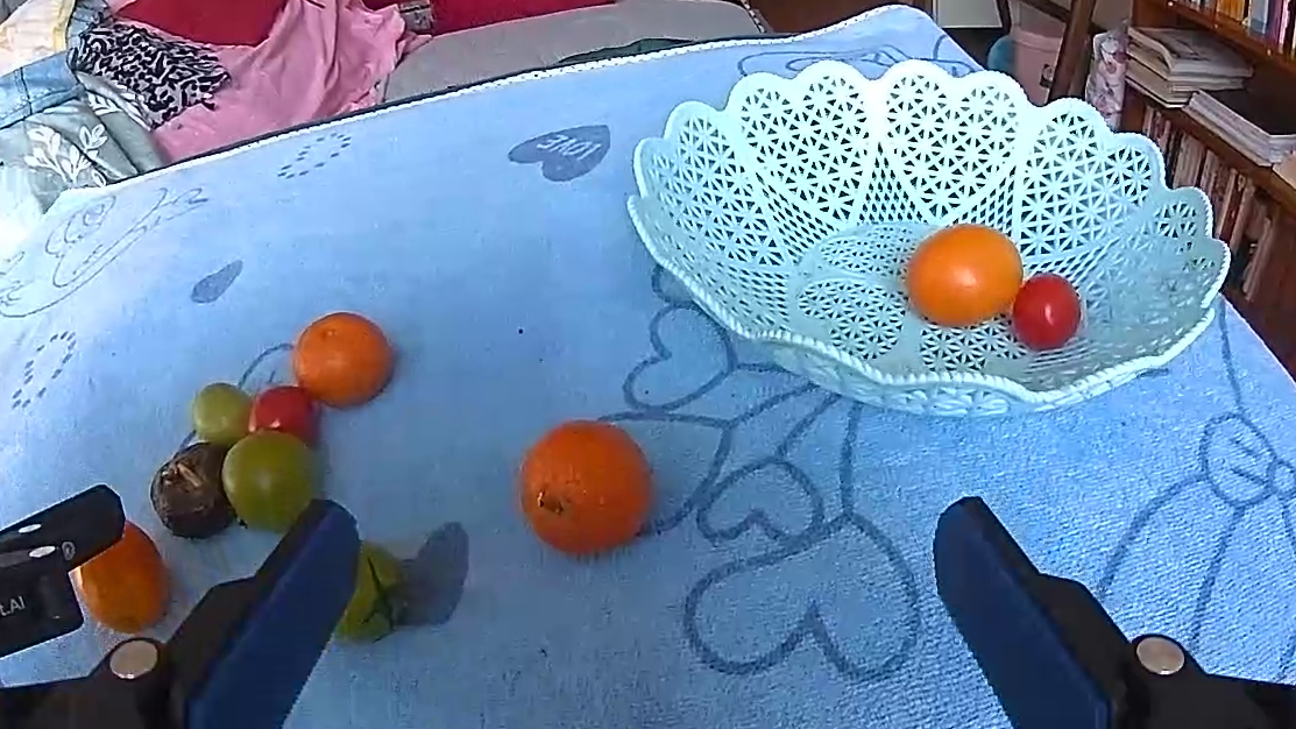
<question>Going left to right through the image, is the lone orange at (585, 485) the first of the small red tomato at (1047, 310) and the lone orange at (585, 485) you would count?
A: yes
B: no</question>
<answer>A</answer>
<question>If the left and right halves of the photo were swapped, would the small red tomato at (1047, 310) end up in the right half?
A: no
B: yes</question>
<answer>A</answer>
<question>If someone said the dark brown round fruit at (191, 494) is to the right of the lone orange at (585, 485) in this photo, would they be wrong?
A: no
B: yes</question>
<answer>B</answer>
<question>If the photo were mistakenly rotated 180 degrees and then flipped left-to-right, which side of centre would the dark brown round fruit at (191, 494) be on, left or right?
A: left
B: right</question>
<answer>A</answer>
